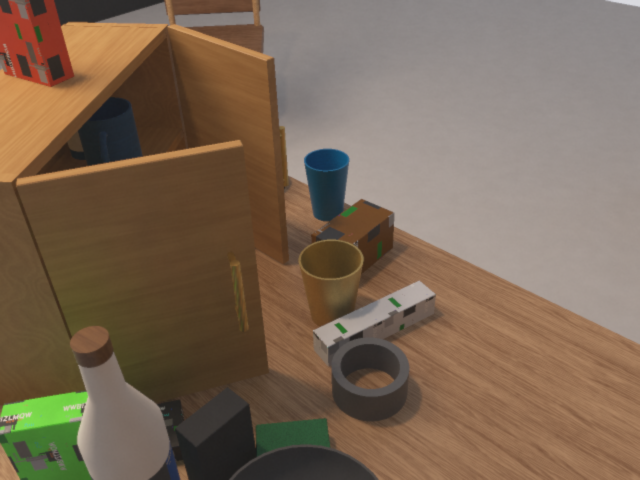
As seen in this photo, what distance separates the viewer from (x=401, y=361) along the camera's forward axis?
2.670ft

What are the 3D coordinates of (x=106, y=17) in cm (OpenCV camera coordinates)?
(-151.0, -157.4, 448.7)

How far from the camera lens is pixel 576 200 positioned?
249.4 cm

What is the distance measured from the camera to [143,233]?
0.677 metres

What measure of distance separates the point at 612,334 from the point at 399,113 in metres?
2.375

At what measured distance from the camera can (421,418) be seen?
80.0 centimetres

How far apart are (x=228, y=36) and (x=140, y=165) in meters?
2.303

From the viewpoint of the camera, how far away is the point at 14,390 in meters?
0.811

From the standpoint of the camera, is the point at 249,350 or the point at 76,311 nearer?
the point at 76,311

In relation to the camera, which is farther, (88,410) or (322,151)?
(322,151)

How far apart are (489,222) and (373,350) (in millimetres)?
1661

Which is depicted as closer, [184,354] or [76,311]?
[76,311]

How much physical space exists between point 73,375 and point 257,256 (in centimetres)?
38.3

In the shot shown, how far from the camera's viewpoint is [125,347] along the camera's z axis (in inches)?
29.86

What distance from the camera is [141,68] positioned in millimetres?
1006

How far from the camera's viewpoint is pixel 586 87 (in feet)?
10.954

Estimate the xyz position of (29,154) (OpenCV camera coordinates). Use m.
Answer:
(-0.298, -0.088, 0.652)

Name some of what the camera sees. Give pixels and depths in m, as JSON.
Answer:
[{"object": "box", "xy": [375, 319], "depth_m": 0.888}]
